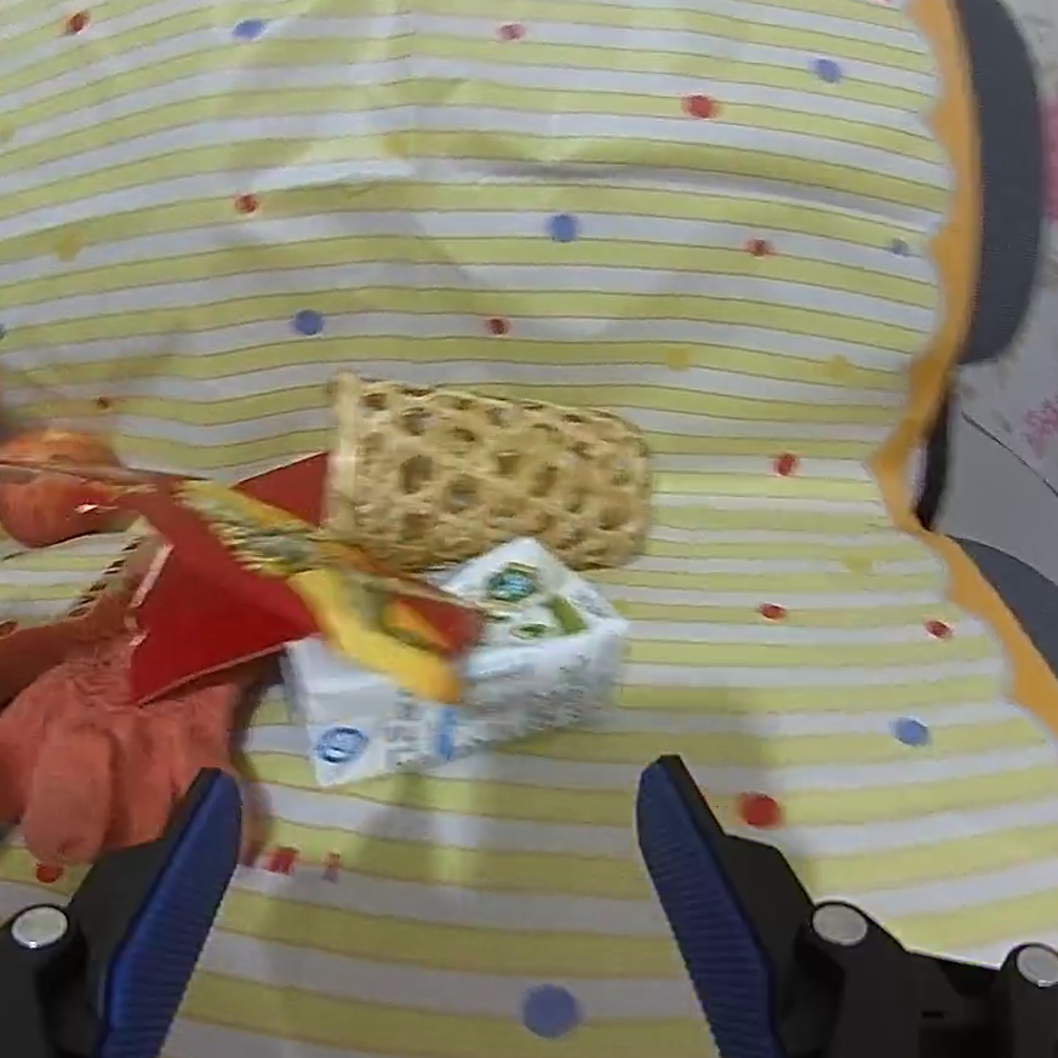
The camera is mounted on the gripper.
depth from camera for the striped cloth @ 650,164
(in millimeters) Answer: 304 millimeters.
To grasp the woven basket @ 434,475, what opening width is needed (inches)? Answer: 2.5 inches.
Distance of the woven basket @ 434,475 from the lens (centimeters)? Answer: 27.4 centimeters.
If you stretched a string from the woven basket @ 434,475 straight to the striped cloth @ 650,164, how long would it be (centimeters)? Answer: 19.4 centimeters.
